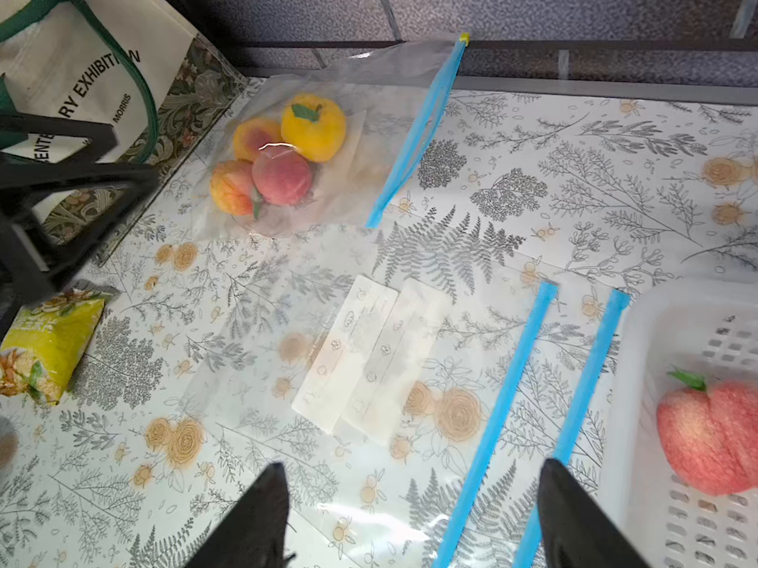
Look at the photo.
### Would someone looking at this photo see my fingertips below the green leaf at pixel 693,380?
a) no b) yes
b)

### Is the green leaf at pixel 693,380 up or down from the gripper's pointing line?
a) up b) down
b)

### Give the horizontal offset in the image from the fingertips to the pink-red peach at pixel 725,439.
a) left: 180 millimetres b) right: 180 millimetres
b)

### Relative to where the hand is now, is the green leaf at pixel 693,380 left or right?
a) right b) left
a)

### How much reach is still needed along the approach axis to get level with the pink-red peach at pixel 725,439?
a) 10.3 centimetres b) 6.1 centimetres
a)

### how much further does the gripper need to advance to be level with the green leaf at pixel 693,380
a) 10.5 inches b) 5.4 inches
b)

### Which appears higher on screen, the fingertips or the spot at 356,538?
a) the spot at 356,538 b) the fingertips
b)

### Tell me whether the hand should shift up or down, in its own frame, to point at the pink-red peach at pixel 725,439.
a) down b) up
a)

